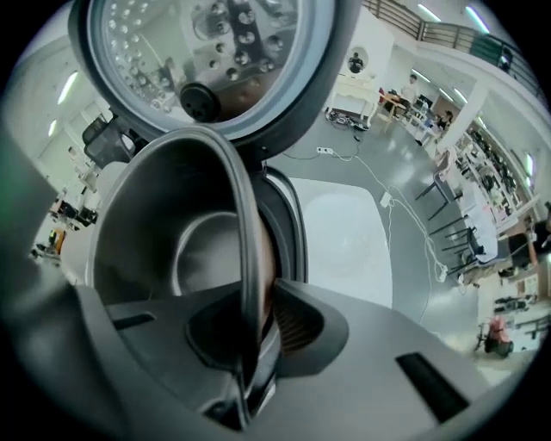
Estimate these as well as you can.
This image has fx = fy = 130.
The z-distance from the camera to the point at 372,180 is 1.39 meters.
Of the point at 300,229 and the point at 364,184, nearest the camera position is the point at 300,229.
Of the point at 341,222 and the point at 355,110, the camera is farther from the point at 355,110.
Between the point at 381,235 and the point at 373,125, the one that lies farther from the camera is the point at 373,125.
